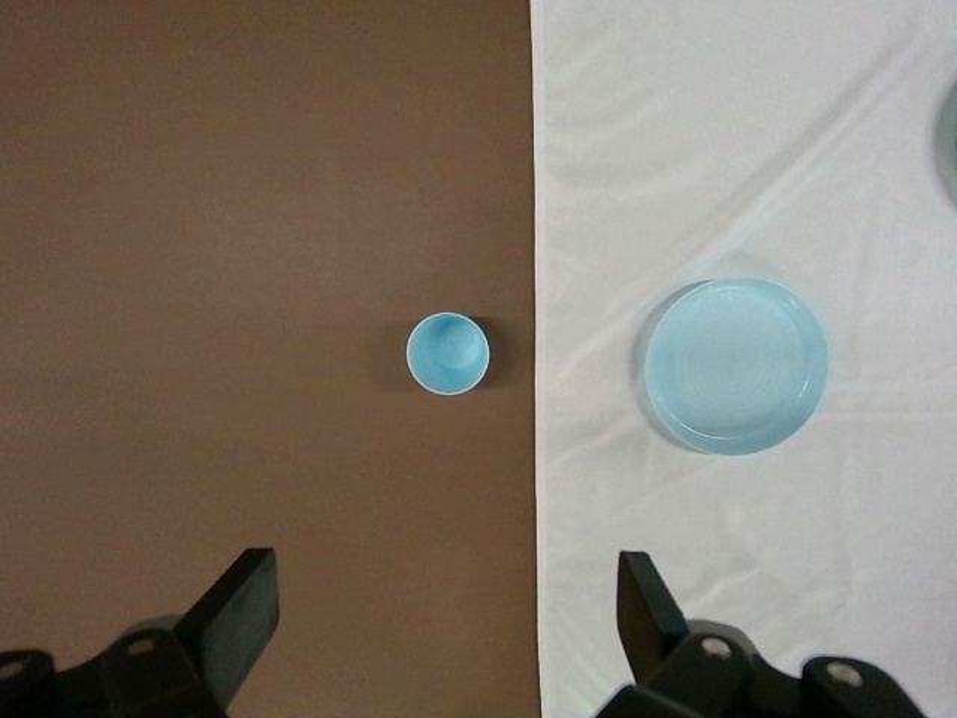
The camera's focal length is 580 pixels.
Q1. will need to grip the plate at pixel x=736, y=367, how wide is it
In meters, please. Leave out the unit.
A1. 0.192

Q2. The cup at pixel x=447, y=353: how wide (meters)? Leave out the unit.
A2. 0.083

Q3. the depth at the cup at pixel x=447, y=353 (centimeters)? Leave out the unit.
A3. 61.0

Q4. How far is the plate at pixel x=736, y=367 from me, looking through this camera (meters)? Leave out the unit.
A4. 0.599

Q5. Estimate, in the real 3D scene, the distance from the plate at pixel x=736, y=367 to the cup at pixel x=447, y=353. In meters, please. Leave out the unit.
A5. 0.300

